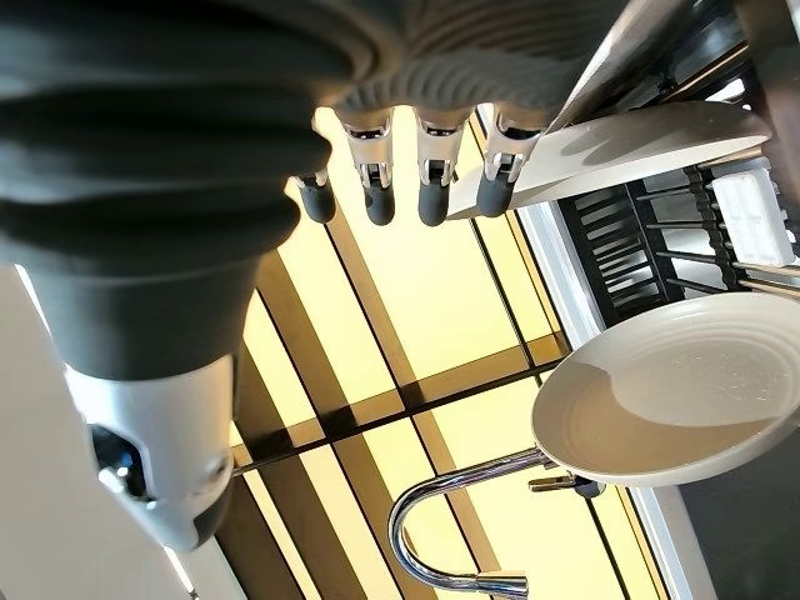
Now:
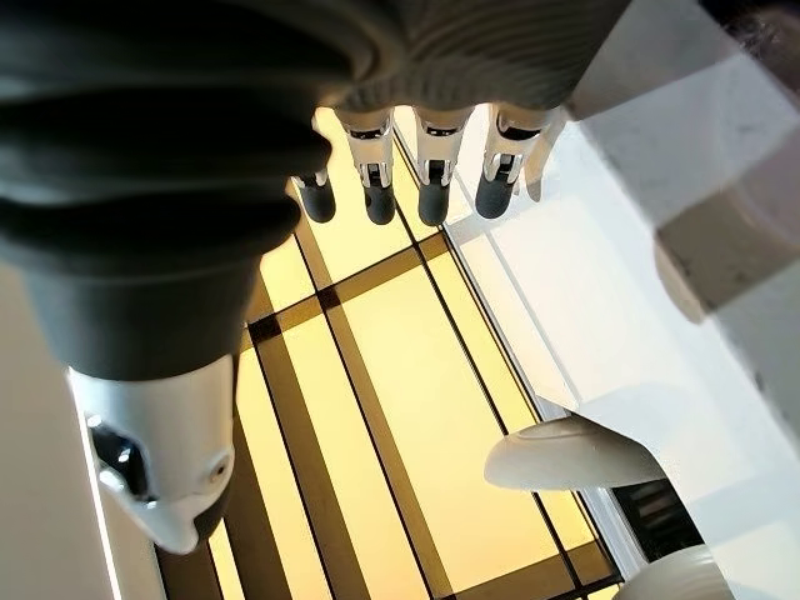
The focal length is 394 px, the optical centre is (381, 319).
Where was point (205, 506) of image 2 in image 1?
on the gripper
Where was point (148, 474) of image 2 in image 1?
on the gripper
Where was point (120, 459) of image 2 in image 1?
on the gripper
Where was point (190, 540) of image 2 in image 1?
on the gripper
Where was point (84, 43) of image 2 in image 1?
on the gripper
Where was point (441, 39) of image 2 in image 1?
on the gripper
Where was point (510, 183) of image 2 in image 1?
on the gripper
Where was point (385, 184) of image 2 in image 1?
on the gripper
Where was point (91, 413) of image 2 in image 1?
on the gripper
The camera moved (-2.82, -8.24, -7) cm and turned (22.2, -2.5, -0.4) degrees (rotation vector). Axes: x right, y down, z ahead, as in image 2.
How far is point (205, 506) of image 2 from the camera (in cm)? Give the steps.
Match in image 1: it moves with the camera, so can't triangulate
Depth by eye ≈ 7.6 cm
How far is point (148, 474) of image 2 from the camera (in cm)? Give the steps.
Match in image 1: it moves with the camera, so can't triangulate
Depth by eye ≈ 6.8 cm
